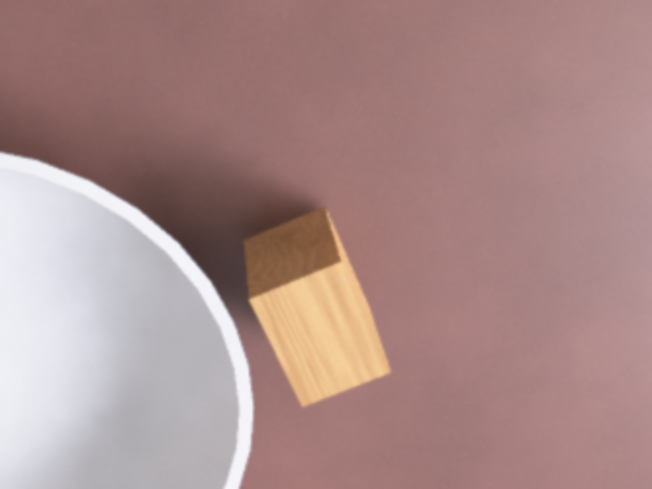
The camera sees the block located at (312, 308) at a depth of 21.3 cm.
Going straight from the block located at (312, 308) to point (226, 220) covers 3.8 cm.
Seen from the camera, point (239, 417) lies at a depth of 22.5 cm.
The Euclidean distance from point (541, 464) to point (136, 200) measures 13.4 cm.
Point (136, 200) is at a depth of 23.2 cm.
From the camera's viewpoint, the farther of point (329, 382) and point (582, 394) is point (582, 394).
